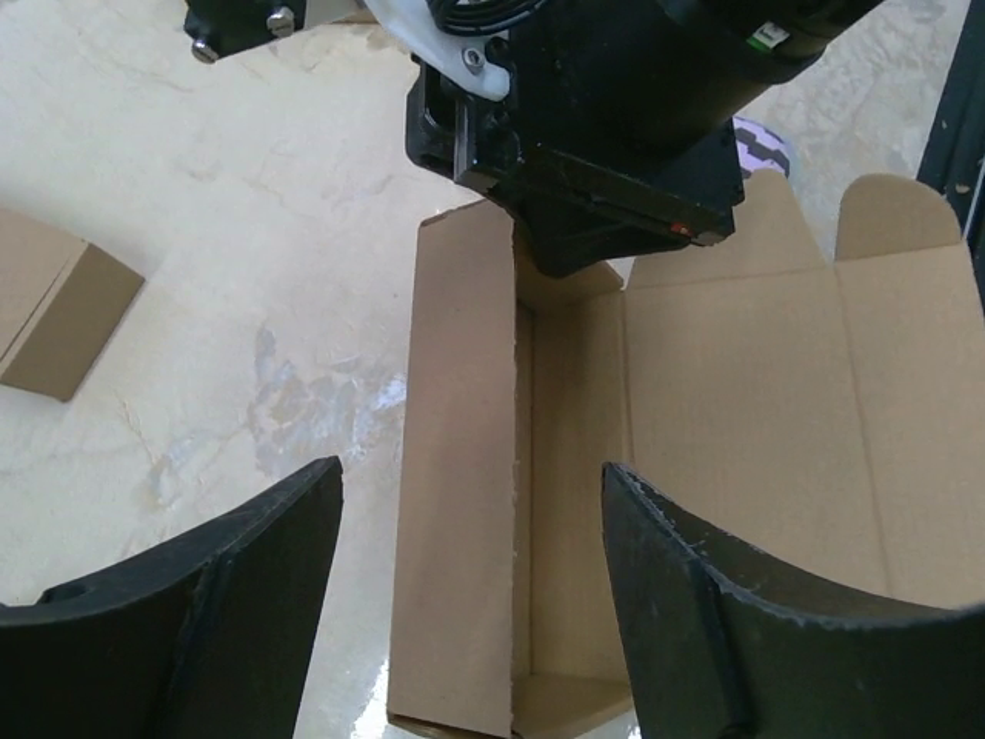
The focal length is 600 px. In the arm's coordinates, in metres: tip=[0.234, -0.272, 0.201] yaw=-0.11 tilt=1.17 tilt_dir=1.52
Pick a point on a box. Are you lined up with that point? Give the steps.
Box: at (66, 293)
Spot straight below the gripper: (491, 493)
Error right in the image ≈ -0.260 m
Error up in the image ≈ 0.127 m
Image right, in the arm's axes = (cos(yaw), sin(yaw)) = (cos(-0.11), sin(-0.11)) = (0.994, -0.110)
Image up, in the arm's axes = (-sin(yaw), cos(yaw)) = (0.110, 0.994)
Move = error right · image right + error up · image up = -0.260 · (0.994, -0.110) + 0.127 · (0.110, 0.994) = (-0.244, 0.155) m
Target = tip + move = (0.234, -0.272) + (-0.244, 0.155) = (-0.010, -0.117) m
Length of the move = √((-0.244)² + 0.155²) = 0.289 m
Lined up (within 0.02 m)? 0.289 ≥ 0.02, so no
